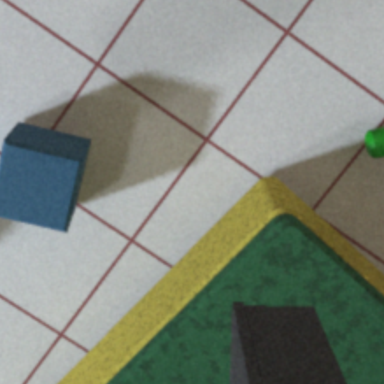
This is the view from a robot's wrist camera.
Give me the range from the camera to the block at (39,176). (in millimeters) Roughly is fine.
164 mm
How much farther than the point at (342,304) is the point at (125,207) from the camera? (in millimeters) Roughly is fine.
27 mm
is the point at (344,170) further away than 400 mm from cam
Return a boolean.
False
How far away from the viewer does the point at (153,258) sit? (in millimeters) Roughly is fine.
191 mm
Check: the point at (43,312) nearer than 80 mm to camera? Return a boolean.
False
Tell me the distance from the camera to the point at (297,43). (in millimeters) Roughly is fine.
175 mm
